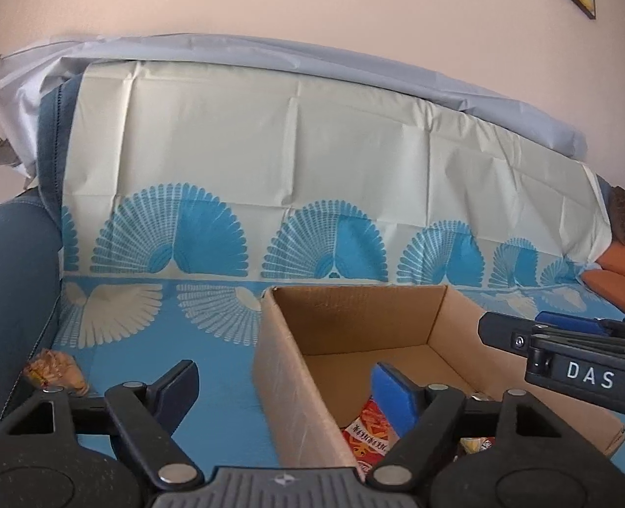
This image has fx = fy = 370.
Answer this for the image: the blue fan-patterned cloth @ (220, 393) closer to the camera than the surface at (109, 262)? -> Yes
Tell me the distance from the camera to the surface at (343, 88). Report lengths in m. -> From the viewpoint of this photo, the surface at (343, 88) is 0.699 metres away.
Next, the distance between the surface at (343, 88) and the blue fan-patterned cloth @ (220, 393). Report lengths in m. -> The 3D distance between the surface at (343, 88) and the blue fan-patterned cloth @ (220, 393) comes to 0.612 metres.
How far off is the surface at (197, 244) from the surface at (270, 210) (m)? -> The real-world distance between the surface at (270, 210) and the surface at (197, 244) is approximately 0.147 metres.
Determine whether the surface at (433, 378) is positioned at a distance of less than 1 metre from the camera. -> Yes
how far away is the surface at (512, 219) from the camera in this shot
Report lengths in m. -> From where the picture was taken, the surface at (512, 219) is about 0.916 metres away.
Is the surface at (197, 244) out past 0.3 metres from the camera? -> Yes
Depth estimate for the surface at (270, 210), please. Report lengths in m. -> From the look of it, the surface at (270, 210) is 0.659 metres from the camera.
